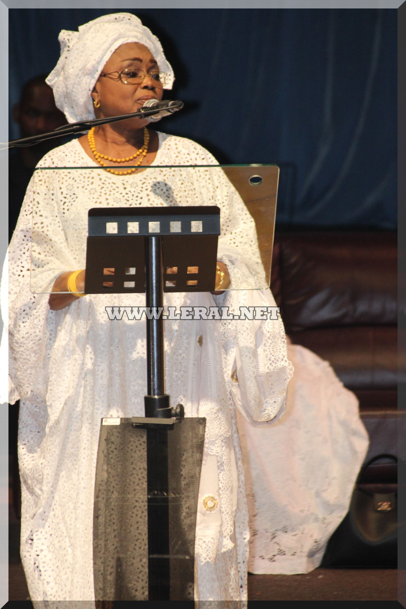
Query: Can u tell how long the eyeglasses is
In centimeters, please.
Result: ~15 centimeters
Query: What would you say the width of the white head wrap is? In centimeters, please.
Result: ~26 centimeters
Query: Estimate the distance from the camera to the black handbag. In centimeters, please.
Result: ~313 centimeters
